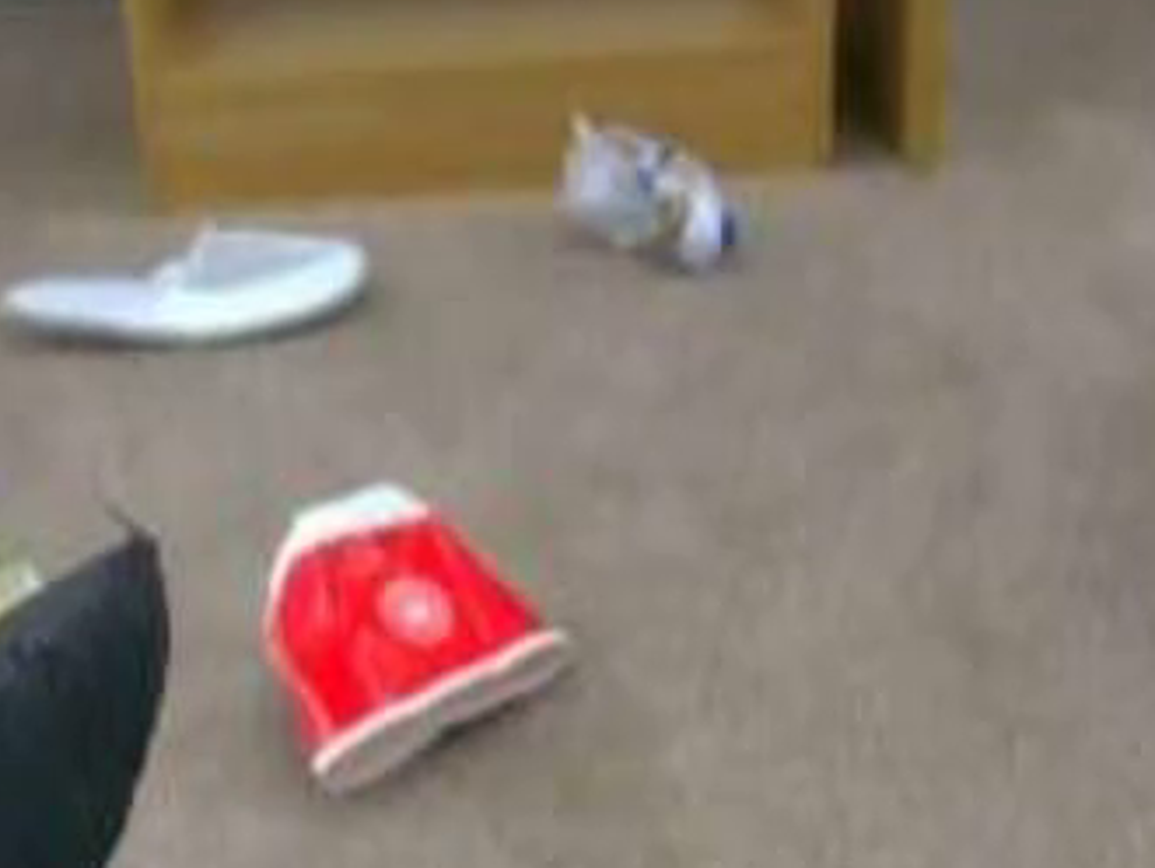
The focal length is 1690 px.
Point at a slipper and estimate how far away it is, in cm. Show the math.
Location: (236, 281)
Opposite edges: (0, 305), (366, 269)
Size in the image = √((366 - 0)² + (305 - 269)²) = 368 px
True size ≈ 26.0 cm
Depth = focal length · true size / size in the image = 1690 · 26.0 / 368 = 119.4 cm
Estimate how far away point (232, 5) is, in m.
1.512
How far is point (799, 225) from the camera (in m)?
1.386
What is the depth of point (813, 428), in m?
1.133
